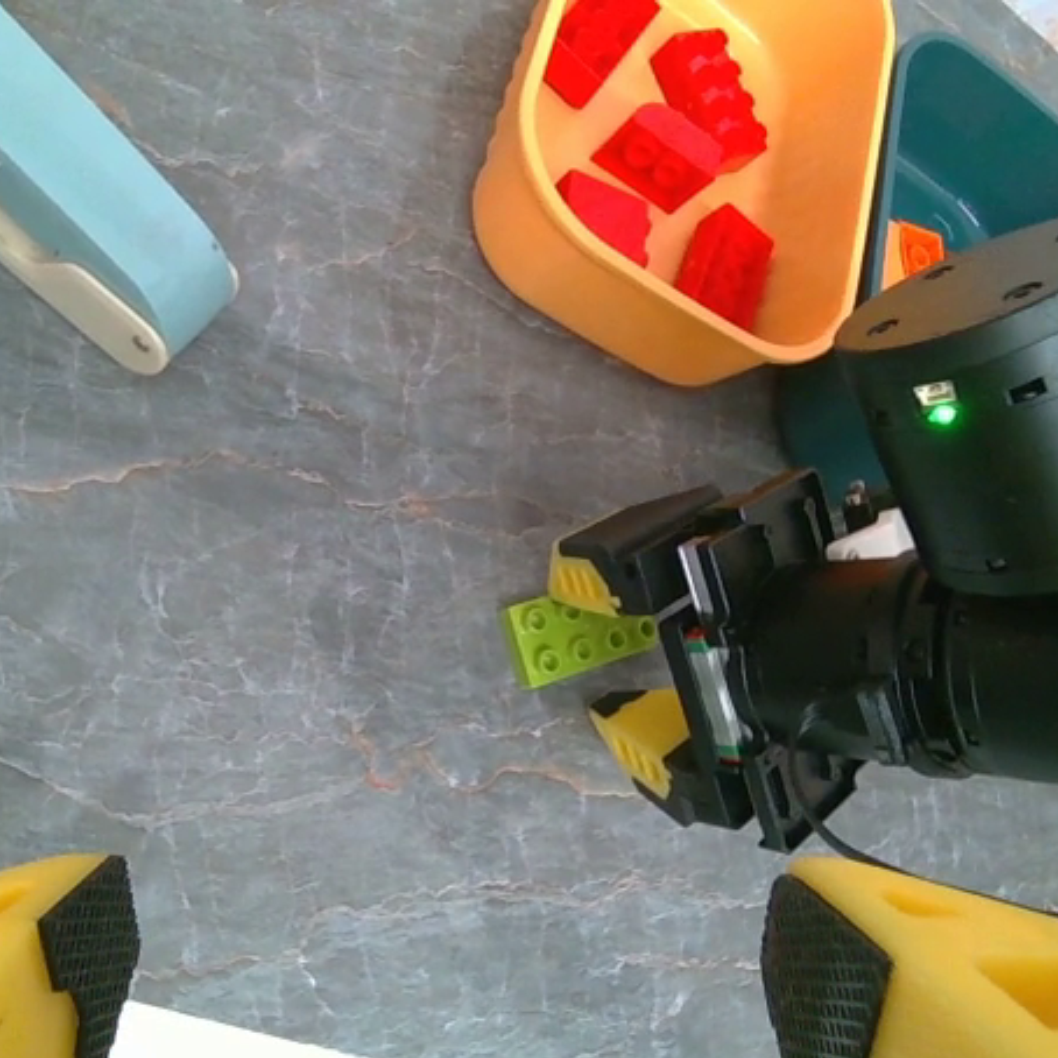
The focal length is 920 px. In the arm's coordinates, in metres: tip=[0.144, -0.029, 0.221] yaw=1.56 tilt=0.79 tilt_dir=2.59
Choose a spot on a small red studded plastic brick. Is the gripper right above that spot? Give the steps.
Small red studded plastic brick: pixel (660, 152)
Going straight down, the gripper lands at: (138, 803)
Error right in the image ≈ 0.199 m
Error up in the image ≈ 0.268 m
Image right, in the arm's axes = (cos(yaw), sin(yaw)) = (cos(1.56), sin(1.56)) = (0.011, 1.000)
Image up, in the arm's axes = (-sin(yaw), cos(yaw)) = (-1.000, 0.011)
Move = error right * image right + error up * image up = 0.199 * (0.011, 1.000) + 0.268 * (-1.000, 0.011) = (-0.266, 0.202) m
Goal = tip + move = (0.144, -0.029) + (-0.266, 0.202) = (-0.122, 0.173) m
Distance to move = sqrt((-0.266)^2 + 0.202^2) = 0.334 m
Lined up (within 0.02 m)? 0.334 >= 0.02, so no
